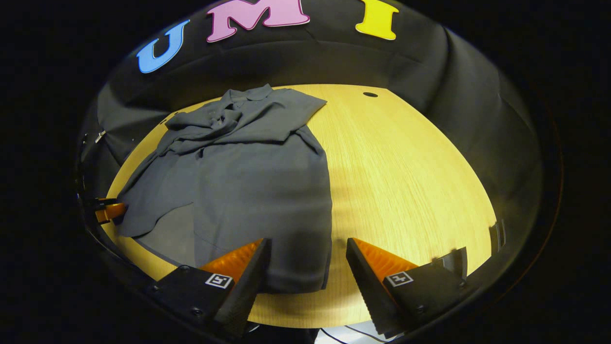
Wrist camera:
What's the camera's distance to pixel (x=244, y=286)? 6.3 cm
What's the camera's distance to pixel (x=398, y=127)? 31.0 cm
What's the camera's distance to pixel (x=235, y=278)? 7.0 cm
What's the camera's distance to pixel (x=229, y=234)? 15.7 cm
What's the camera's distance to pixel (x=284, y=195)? 19.5 cm
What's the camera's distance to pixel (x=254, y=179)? 21.5 cm
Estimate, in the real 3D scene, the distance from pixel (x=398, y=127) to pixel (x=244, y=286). 40.6 cm
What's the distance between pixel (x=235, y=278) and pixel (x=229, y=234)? 9.9 cm
